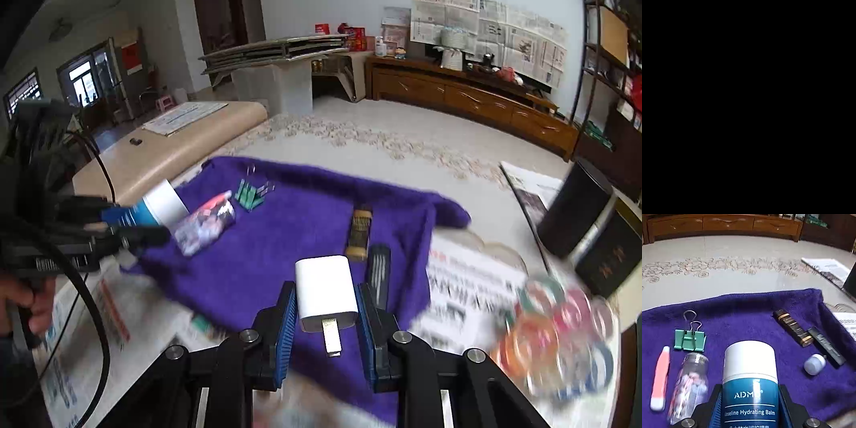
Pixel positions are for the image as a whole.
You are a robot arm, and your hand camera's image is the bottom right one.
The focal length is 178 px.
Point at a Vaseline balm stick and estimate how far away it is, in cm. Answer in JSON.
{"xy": [750, 403], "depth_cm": 8.9}
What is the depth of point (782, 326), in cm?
28.3
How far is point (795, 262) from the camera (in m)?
0.481
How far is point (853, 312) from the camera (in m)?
0.360
